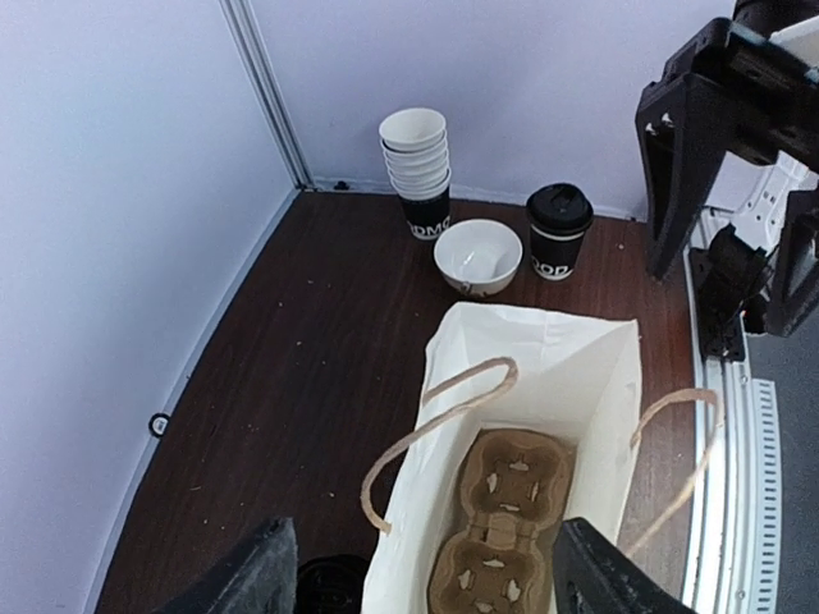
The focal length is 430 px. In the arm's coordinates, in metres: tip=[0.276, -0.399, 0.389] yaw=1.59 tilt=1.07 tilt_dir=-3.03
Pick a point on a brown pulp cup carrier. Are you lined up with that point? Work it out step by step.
Brown pulp cup carrier: pixel (490, 568)
Where the gripper would land if lowered vertically: (483, 582)
Offset right in the picture: about 0.007 m
Offset up in the picture: about 0.016 m
Picture right, in the arm's axes = (cos(yaw), sin(yaw)) = (cos(1.59), sin(1.59)) = (-0.019, 1.000)
Picture up, in the arm's axes = (-sin(yaw), cos(yaw)) = (-1.000, -0.019)
Move = offset right * picture right + offset up * picture up = 0.007 * (-0.019, 1.000) + 0.016 * (-1.000, -0.019) = (-0.016, 0.007) m
Goal = tip + move = (0.276, -0.399) + (-0.016, 0.007) = (0.260, -0.392) m
Distance to move = sqrt((-0.016)^2 + 0.007^2) = 0.017 m
Lined up (within 0.02 m)? 0.017 < 0.02, so yes
